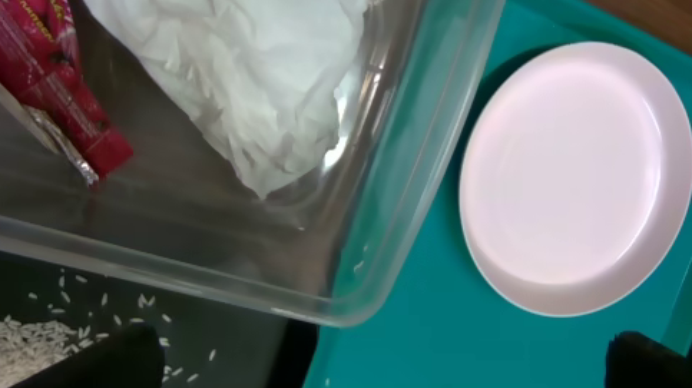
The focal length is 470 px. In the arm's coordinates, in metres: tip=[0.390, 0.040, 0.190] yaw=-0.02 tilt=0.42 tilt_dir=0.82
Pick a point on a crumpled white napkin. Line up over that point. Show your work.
Crumpled white napkin: at (227, 42)
Going straight down, the gripper lands at: (293, 193)
Error right in the image ≈ -0.033 m
Error up in the image ≈ 0.079 m
Image right, in the arm's axes = (cos(yaw), sin(yaw)) = (cos(-0.02), sin(-0.02)) = (1.000, -0.020)
Image up, in the arm's axes = (-sin(yaw), cos(yaw)) = (0.020, 1.000)
Move = error right × image right + error up × image up = -0.033 × (1.000, -0.020) + 0.079 × (0.020, 1.000) = (-0.031, 0.080) m
New position = tip + move = (0.390, 0.040) + (-0.031, 0.080) = (0.359, 0.120) m
Distance to move = √((-0.031)² + 0.080²) = 0.086 m
Lined up before the move (within 0.02 m)? 0.086 ≥ 0.02, so no
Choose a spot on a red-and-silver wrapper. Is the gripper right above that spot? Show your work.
Red-and-silver wrapper: at (33, 55)
Going straight down, the gripper lands at: (293, 193)
Error right in the image ≈ -0.114 m
Error up in the image ≈ 0.071 m
Image right, in the arm's axes = (cos(yaw), sin(yaw)) = (cos(-0.02), sin(-0.02)) = (1.000, -0.020)
Image up, in the arm's axes = (-sin(yaw), cos(yaw)) = (0.020, 1.000)
Move = error right × image right + error up × image up = -0.114 × (1.000, -0.020) + 0.071 × (0.020, 1.000) = (-0.113, 0.073) m
New position = tip + move = (0.390, 0.040) + (-0.113, 0.073) = (0.277, 0.113) m
Distance to move = √((-0.113)² + 0.073²) = 0.135 m
Lined up (within 0.02 m)? 0.135 ≥ 0.02, so no
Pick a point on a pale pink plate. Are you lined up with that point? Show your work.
Pale pink plate: at (579, 176)
Going straight down, the gripper lands at: (293, 193)
Error right in the image ≈ 0.203 m
Error up in the image ≈ 0.005 m
Image right, in the arm's axes = (cos(yaw), sin(yaw)) = (cos(-0.02), sin(-0.02)) = (1.000, -0.020)
Image up, in the arm's axes = (-sin(yaw), cos(yaw)) = (0.020, 1.000)
Move = error right × image right + error up × image up = 0.203 × (1.000, -0.020) + 0.005 × (0.020, 1.000) = (0.203, 0.001) m
New position = tip + move = (0.390, 0.040) + (0.203, 0.001) = (0.593, 0.041) m
Distance to move = √(0.203² + 0.001²) = 0.203 m
Lined up (within 0.02 m)? 0.203 ≥ 0.02, so no
